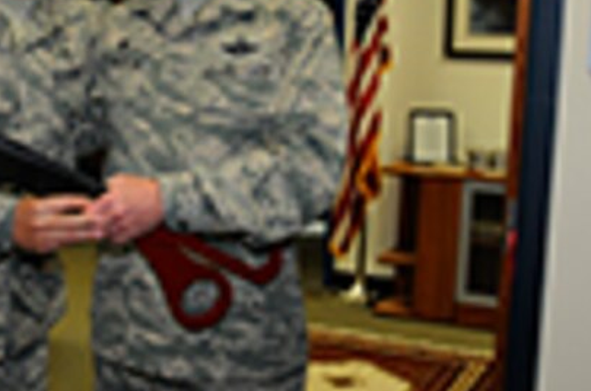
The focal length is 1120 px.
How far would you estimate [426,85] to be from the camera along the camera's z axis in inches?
218

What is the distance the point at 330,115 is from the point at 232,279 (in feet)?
1.00

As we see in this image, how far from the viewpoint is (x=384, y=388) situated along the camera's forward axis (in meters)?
4.12

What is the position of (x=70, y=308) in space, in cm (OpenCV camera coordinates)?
(-100, 50, 492)

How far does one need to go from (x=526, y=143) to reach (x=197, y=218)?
53cm

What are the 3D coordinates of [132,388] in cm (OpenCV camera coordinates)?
(-27, 32, 185)

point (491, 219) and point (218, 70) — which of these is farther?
point (491, 219)

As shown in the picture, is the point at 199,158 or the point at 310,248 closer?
the point at 199,158

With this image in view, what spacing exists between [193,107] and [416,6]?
3851mm

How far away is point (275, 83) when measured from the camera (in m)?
1.79

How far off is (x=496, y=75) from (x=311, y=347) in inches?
67.1

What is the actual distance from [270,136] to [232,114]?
0.23 ft

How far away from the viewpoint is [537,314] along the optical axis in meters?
1.83

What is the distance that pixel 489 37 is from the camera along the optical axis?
17.7ft

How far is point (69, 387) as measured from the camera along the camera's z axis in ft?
12.7

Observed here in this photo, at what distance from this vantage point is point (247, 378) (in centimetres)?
179

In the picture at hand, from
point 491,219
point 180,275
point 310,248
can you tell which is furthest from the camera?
point 310,248

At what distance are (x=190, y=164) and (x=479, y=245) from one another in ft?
11.4

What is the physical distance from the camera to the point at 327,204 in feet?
5.71

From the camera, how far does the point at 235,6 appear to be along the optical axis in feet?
5.94

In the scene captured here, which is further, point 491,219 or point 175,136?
point 491,219

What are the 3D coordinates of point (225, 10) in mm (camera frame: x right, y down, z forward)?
(-113, -300, 1808)

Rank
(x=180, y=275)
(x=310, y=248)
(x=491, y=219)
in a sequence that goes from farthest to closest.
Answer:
(x=310, y=248) → (x=491, y=219) → (x=180, y=275)
